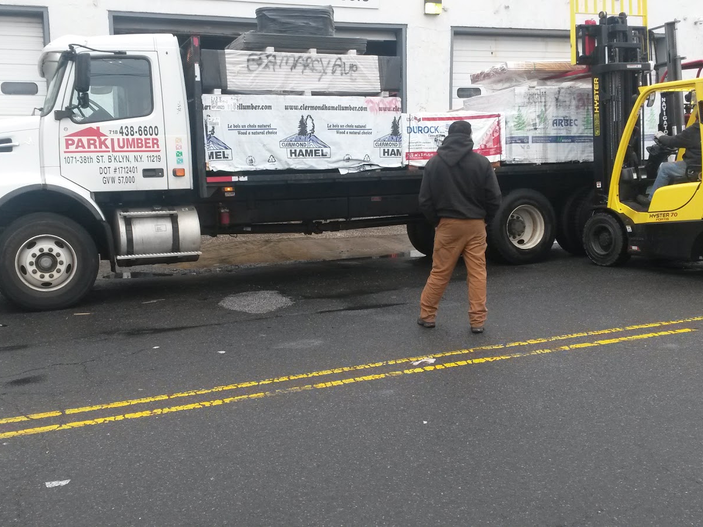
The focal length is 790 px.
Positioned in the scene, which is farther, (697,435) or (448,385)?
(448,385)

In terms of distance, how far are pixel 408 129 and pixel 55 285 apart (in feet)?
14.1

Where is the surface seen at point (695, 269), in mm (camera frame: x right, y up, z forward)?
(4105, -66, 9528)

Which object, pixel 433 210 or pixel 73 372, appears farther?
pixel 433 210

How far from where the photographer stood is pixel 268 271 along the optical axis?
34.1ft

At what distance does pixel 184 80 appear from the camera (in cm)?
823

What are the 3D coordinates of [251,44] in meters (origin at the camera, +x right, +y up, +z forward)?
(-1.08, 2.36, 8.47)

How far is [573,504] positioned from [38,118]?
643 centimetres

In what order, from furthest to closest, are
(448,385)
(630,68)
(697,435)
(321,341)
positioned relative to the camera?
1. (630,68)
2. (321,341)
3. (448,385)
4. (697,435)

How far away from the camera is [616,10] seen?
12436mm

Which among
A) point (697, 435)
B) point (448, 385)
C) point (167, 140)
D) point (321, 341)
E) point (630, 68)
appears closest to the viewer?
point (697, 435)

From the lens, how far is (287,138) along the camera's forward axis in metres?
8.64

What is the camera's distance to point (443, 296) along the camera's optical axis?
8318 mm

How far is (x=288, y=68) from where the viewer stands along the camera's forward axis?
8571 mm

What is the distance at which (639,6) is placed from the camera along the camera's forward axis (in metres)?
10.5

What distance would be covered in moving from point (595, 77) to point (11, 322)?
7459mm

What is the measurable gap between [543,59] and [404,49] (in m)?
3.10

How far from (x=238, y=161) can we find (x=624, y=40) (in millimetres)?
5250

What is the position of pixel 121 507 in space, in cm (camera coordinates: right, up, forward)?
(-104, -111, 356)

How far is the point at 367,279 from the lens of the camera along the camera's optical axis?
948cm

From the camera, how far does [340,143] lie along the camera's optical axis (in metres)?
8.91

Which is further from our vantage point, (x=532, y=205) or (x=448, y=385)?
(x=532, y=205)

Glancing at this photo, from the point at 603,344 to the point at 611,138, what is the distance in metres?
4.64
